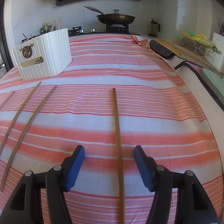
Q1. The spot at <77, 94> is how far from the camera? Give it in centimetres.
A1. ~18.6 centimetres.

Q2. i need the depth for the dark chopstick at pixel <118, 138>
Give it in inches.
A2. ~5.1 inches.

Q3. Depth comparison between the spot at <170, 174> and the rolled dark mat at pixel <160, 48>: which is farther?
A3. The rolled dark mat at pixel <160, 48>.

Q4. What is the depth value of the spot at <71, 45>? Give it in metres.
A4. ~0.497 metres.

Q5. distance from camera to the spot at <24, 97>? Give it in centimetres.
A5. ~18.7 centimetres.

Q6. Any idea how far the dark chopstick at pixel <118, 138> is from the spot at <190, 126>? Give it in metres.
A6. ~0.120 metres.

